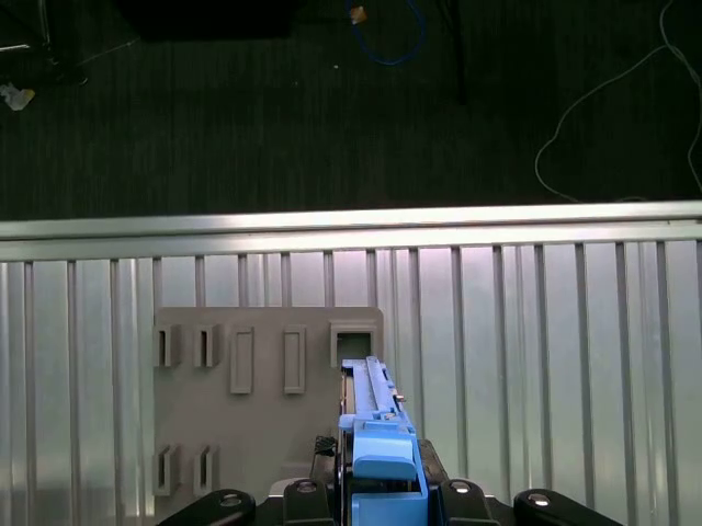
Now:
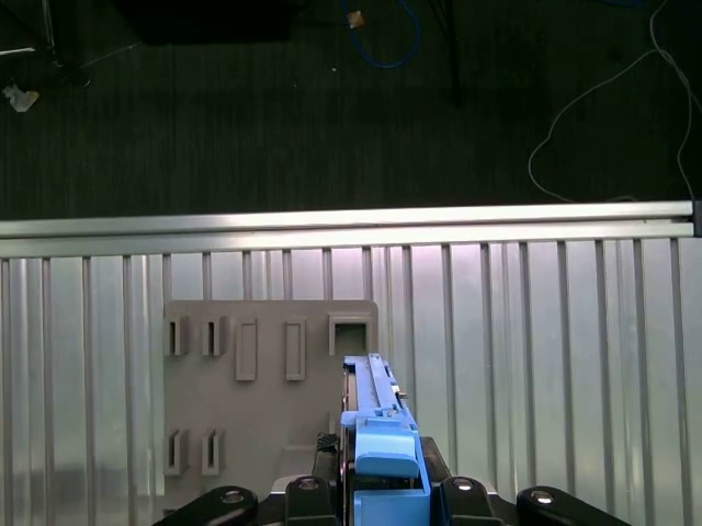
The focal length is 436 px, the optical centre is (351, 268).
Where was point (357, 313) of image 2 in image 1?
[360, 321]
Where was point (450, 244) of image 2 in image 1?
[460, 247]
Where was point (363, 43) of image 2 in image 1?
[366, 39]
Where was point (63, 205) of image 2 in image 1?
[59, 206]
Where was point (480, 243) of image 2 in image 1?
[493, 246]
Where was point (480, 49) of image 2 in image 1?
[486, 46]
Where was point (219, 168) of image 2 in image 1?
[219, 167]
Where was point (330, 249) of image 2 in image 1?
[332, 252]
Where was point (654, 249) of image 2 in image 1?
[679, 251]
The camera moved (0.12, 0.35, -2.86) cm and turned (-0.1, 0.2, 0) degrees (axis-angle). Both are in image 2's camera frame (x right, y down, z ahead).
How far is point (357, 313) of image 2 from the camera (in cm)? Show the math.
In image 1: (360, 321)
Lens distortion: small
With the camera's turn undone = (360, 321) rotated by (0.1, -0.2, 0) degrees = (358, 320)
Shift in y = 320 - 313 = 7 px, too small to triangulate
Depth: about 42.2 cm
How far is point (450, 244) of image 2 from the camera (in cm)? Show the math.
In image 1: (460, 247)
Lens distortion: small
With the camera's turn undone = (460, 247) rotated by (0.1, -0.2, 0) degrees = (458, 246)
Shift in x = 458 - 450 = 8 px, too small to triangulate
Depth: about 43.8 cm
